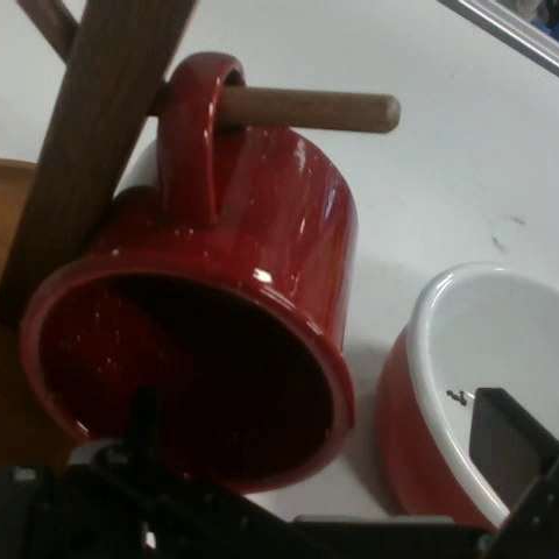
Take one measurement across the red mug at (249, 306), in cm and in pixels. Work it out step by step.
Physical span ≈ 8.4 cm
Endpoints: (106, 217), (348, 369)
Span in pixels = sqrt((348 - 106)^2 + (369 - 217)^2) = 286 px
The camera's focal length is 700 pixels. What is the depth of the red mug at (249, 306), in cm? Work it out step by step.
Distance from the camera = focal length * physical span / span in pixels = 700 * 8.4 / 286 = 20.6 cm
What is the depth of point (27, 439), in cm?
26.5
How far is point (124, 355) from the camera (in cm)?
25.6
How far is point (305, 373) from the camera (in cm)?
23.1
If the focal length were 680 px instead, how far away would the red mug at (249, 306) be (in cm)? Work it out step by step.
Distance from the camera = focal length * physical span / span in pixels = 680 * 8.4 / 286 = 20.0 cm
